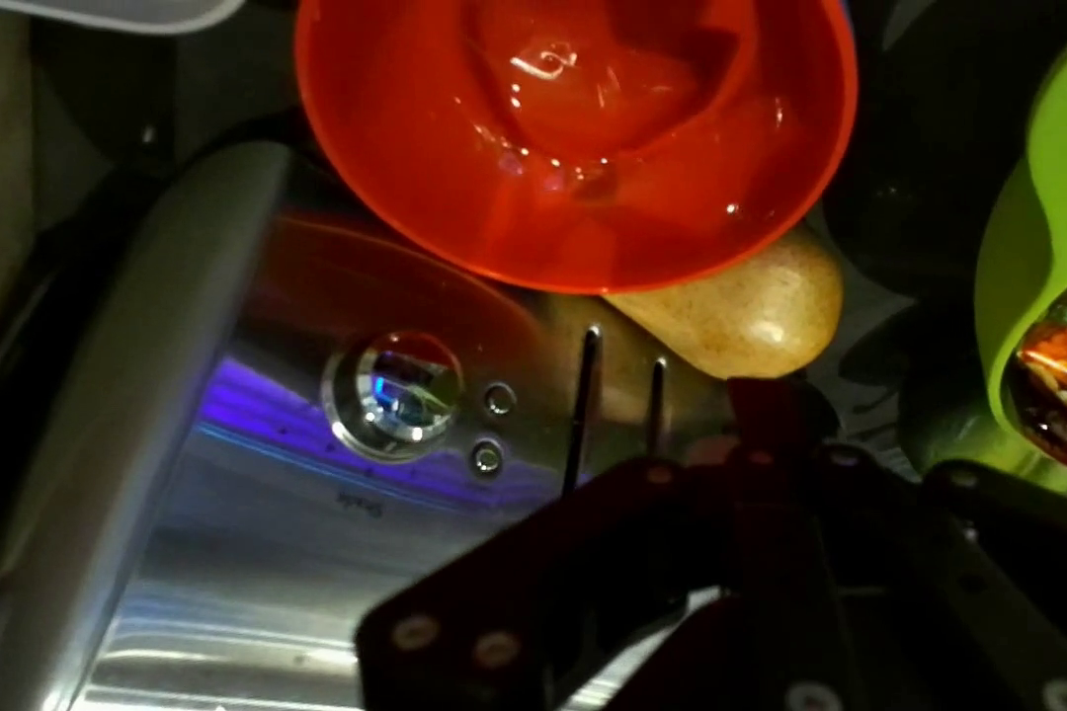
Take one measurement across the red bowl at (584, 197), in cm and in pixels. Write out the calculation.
Actual size: about 13.6 cm
Edges: (320, 147), (846, 147)
Apparent size = 846 - 320 = 526 px
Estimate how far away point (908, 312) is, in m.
0.318
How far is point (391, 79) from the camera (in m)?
0.205
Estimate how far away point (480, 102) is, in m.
0.224
